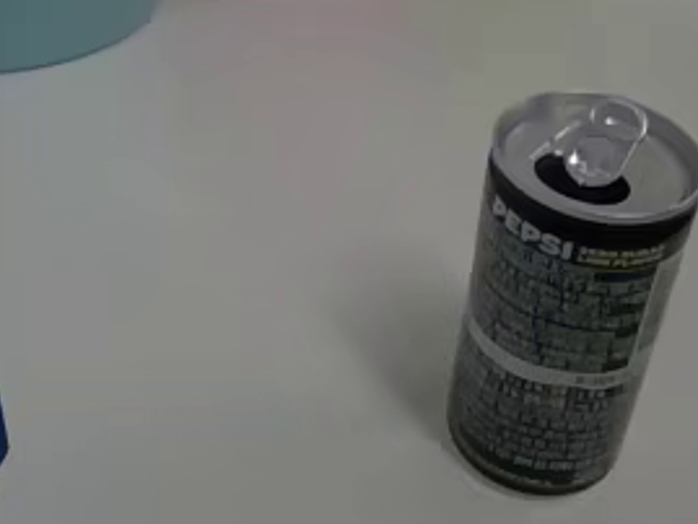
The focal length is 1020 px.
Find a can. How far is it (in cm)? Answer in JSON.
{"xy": [582, 237], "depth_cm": 23.3}
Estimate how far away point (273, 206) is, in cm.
38.4
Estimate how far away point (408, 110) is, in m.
0.447
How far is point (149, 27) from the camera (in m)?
0.489
